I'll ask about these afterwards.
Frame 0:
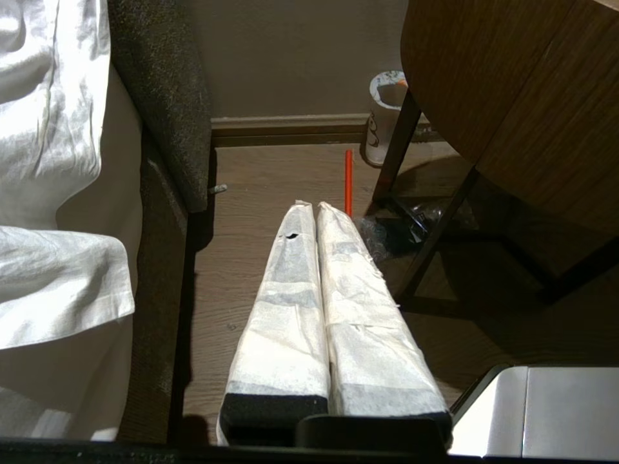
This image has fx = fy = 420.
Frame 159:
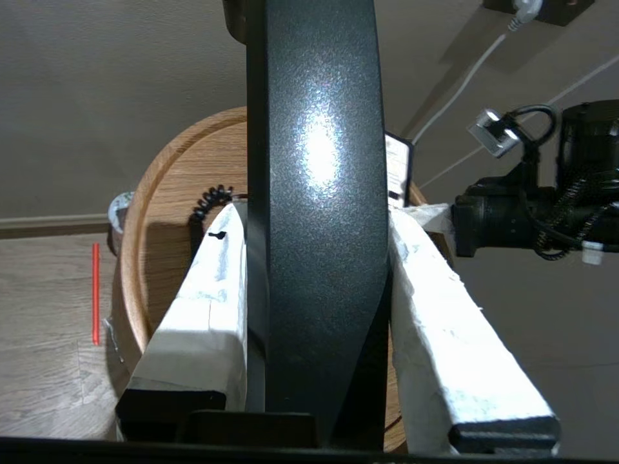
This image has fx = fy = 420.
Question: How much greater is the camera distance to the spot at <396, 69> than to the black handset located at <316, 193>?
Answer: Around 55.0 centimeters, I think.

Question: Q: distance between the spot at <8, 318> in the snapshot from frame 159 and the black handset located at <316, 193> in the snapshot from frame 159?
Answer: About 94.7 centimeters apart.

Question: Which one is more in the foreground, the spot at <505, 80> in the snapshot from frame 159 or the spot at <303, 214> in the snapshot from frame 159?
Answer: The spot at <303, 214> in the snapshot from frame 159 is closer to the camera.

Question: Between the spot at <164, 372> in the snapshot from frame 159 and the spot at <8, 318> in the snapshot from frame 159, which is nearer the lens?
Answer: The spot at <164, 372> in the snapshot from frame 159 is the nearer one.

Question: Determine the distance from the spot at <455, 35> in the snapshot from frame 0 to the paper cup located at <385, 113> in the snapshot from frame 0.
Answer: They're about 49.7 centimeters apart.

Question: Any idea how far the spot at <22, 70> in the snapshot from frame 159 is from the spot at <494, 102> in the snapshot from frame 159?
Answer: They're about 77.1 centimeters apart.

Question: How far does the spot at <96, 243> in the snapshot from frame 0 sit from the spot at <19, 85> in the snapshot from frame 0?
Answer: Best guess: 11.1 centimeters.

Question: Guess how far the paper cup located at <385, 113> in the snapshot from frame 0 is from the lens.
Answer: Roughly 82.3 centimeters.

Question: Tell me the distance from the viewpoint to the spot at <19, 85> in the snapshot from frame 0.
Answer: 24.4 centimeters.

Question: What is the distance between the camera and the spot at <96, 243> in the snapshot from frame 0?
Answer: About 24.1 centimeters.

